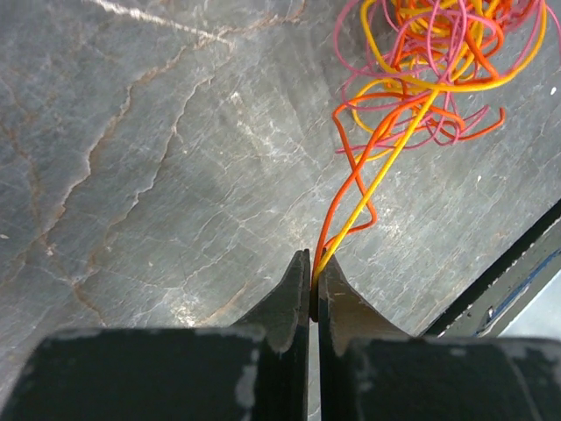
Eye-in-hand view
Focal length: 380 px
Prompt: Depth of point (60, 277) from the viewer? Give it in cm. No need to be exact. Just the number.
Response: 15

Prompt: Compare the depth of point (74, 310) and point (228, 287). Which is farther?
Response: point (228, 287)

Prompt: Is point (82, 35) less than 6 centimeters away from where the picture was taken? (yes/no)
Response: no

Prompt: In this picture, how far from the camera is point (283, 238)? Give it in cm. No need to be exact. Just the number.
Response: 20

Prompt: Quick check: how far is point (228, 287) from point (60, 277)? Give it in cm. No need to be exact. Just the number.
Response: 7

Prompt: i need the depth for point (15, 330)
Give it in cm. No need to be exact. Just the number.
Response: 15

